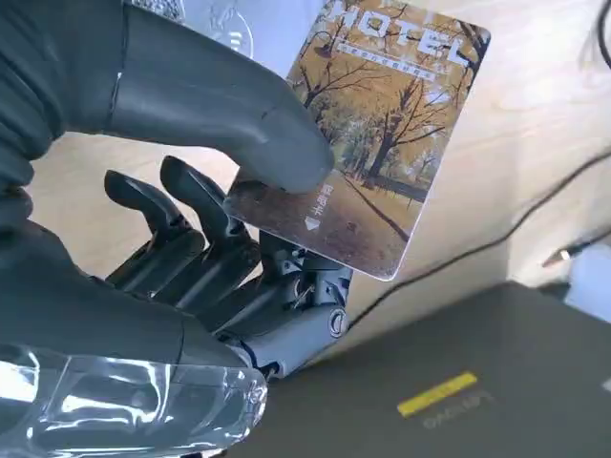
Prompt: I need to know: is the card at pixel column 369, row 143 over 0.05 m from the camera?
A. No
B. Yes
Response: B

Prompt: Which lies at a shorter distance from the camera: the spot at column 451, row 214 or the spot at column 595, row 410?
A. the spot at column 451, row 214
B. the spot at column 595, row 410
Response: B

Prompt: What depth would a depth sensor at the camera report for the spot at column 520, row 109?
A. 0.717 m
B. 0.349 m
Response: B

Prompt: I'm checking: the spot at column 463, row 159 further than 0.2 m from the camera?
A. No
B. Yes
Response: B

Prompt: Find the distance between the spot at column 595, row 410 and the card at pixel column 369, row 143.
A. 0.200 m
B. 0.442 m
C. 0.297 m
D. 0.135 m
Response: C

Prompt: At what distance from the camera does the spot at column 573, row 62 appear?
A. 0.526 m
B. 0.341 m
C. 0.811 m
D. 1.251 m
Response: B

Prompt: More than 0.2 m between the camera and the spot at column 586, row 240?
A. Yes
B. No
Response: A

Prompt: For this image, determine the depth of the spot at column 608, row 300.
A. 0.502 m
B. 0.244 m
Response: A

